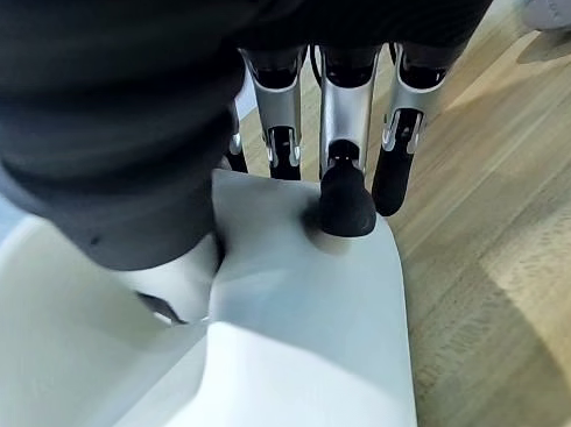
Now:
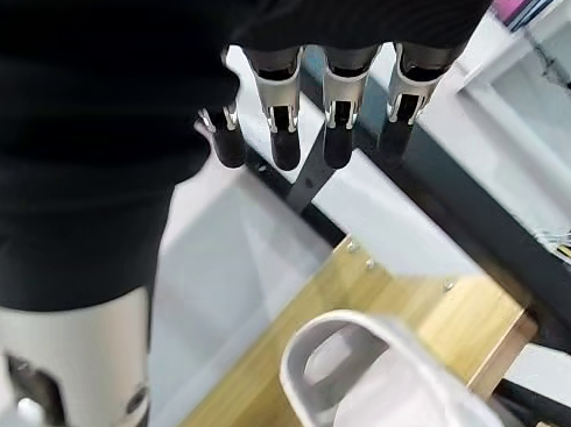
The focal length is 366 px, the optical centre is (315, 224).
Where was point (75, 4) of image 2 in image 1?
on the gripper
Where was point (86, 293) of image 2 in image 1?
on the gripper
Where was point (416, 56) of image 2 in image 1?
on the gripper
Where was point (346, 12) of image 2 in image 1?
on the gripper
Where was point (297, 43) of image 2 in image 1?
on the gripper
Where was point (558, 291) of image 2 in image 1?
out of view
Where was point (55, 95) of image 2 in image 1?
on the gripper
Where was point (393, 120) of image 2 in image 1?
on the gripper
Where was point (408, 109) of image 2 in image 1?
on the gripper
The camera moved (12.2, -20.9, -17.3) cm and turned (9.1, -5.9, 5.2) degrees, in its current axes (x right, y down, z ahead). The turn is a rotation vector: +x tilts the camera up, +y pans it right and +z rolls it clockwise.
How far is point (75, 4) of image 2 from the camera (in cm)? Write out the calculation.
Same point in image 1: it moves with the camera, so can't triangulate
Depth ≈ 4.2 cm
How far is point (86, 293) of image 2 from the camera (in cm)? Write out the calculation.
Same point in image 1: it moves with the camera, so can't triangulate
Depth ≈ 6.0 cm
